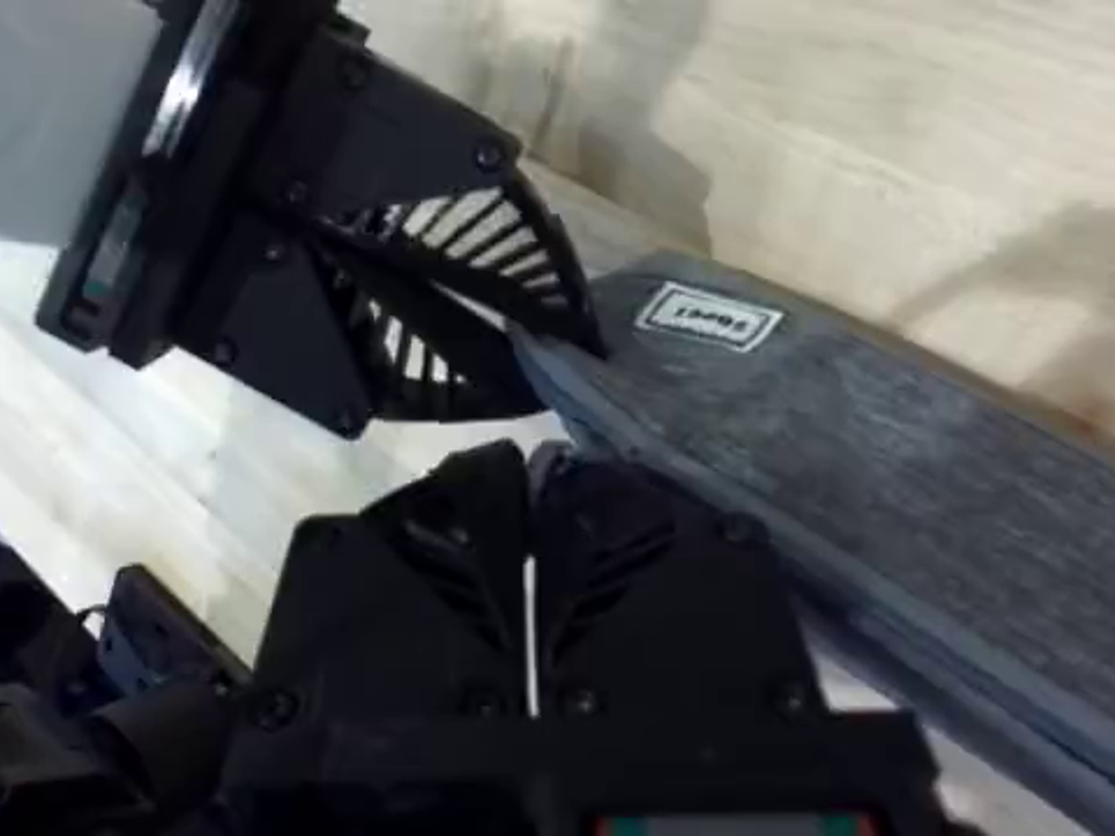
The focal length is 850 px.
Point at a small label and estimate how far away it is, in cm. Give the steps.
Pixel: (711, 319)
Edge pixels: (646, 302), (770, 332)
Apparent size = √((770 − 646)² + (332 − 302)²) = 128 px
Actual size ≈ 3.6 cm
Depth = focal length × actual size ÷ apparent size = 850 × 3.6 ÷ 128 = 23.9 cm
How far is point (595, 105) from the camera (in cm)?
30.1
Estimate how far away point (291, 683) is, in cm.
11.6
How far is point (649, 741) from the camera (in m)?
0.100
